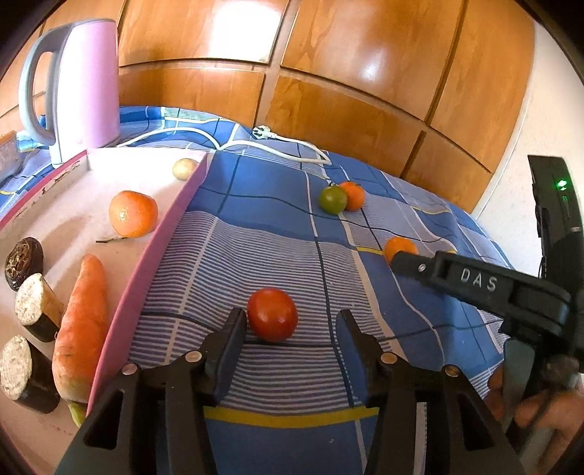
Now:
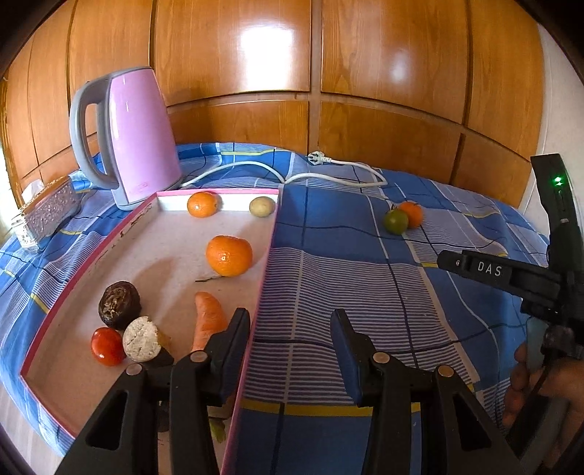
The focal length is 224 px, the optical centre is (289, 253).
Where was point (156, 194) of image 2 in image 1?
[86, 151]
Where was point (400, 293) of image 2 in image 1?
[325, 277]
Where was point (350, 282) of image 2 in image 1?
[265, 257]
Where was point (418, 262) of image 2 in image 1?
[352, 244]
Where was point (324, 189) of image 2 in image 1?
[260, 160]
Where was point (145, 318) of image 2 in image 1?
[37, 277]
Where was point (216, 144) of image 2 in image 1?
[162, 109]
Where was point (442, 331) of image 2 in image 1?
[374, 324]
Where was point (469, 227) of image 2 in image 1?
[416, 220]
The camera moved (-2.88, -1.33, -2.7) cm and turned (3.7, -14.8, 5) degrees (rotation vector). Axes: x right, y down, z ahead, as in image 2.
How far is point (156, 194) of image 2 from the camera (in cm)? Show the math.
Same point in image 1: (86, 151)
Lens distortion: too large to triangulate
Depth ≈ 28.1 cm
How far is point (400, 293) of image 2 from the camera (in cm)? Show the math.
Same point in image 1: (325, 277)
Lens distortion: too large to triangulate
Depth ≈ 19.1 cm
